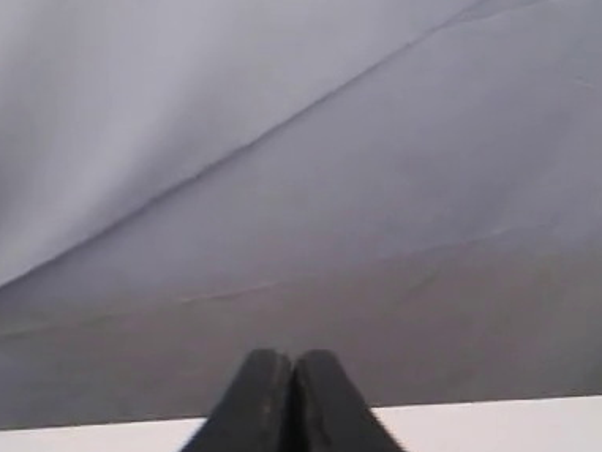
| z offset the spot at pixel (471, 373) from the spot at pixel (163, 432) | 17.9 inches |
| the spot at pixel (425, 410) distance to camera | 18.3 inches |
| the spot at pixel (40, 131) depth (from camera) | 35.1 inches |
| line length the spot at pixel (425, 410) to the spot at pixel (40, 131) | 24.0 inches |
| the spot at pixel (403, 35) camera distance | 31.7 inches |
| the spot at pixel (403, 35) distance from the spot at pixel (471, 373) | 16.1 inches |
